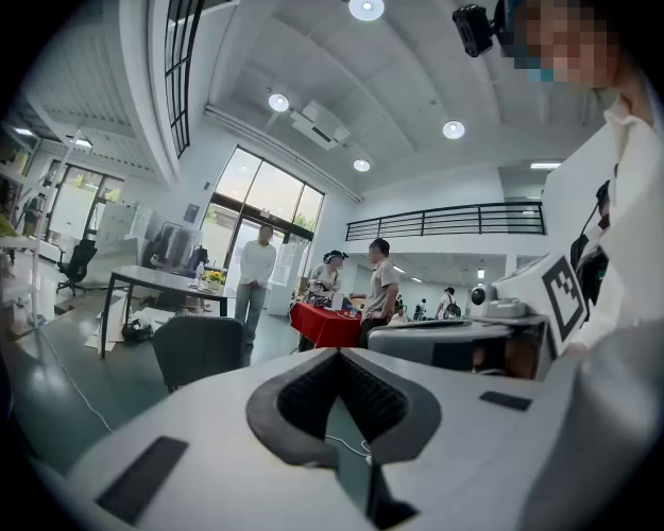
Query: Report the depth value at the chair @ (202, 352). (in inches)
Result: 21.5
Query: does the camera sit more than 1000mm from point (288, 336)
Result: yes
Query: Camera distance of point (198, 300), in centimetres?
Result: 261.7
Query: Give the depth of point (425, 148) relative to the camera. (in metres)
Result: 4.106
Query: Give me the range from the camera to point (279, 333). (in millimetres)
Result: 2709
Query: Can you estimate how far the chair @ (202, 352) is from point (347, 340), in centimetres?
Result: 128.8
